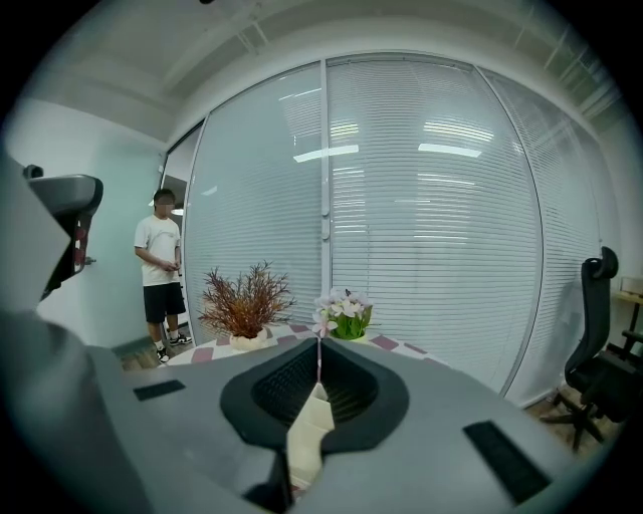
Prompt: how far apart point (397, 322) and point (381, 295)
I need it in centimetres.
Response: It's about 13.7cm.

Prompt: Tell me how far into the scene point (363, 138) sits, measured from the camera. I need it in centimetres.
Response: Close to 59.1cm.

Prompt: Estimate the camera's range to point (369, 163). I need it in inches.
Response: The camera is 23.3in from point (369, 163).

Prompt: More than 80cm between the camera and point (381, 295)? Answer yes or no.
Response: no

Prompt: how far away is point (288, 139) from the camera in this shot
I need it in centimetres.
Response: I'd say 69.4cm.

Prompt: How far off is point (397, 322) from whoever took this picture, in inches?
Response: About 22.3in.

